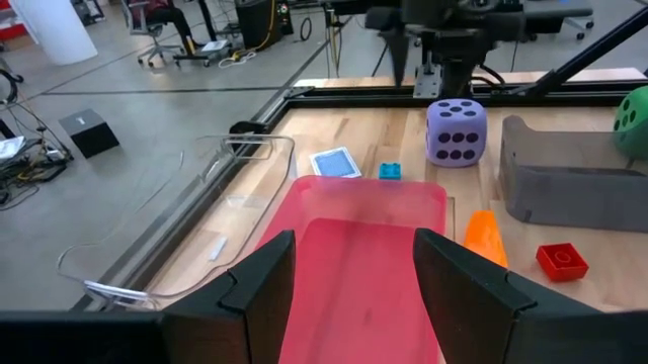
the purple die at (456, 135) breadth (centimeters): 8.0
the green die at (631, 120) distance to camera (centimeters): 45.4
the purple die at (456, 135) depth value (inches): 18.1
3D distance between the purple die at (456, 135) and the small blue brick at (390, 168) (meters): 0.102
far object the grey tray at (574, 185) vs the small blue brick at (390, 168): small blue brick
